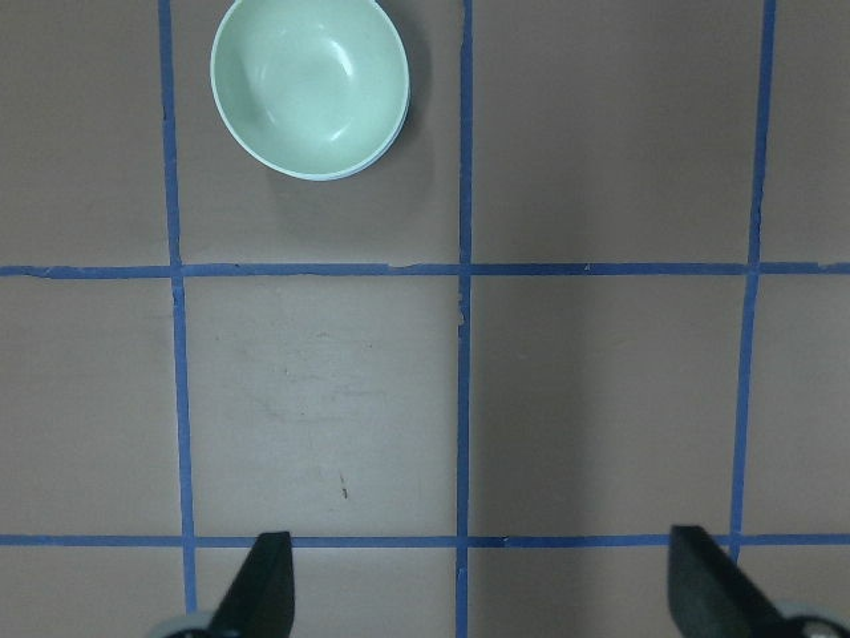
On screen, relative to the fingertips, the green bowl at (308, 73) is higher.
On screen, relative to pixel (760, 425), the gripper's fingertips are lower.
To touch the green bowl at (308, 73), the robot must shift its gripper 10.7 cm left, 21.7 cm up and 34.9 cm forward.
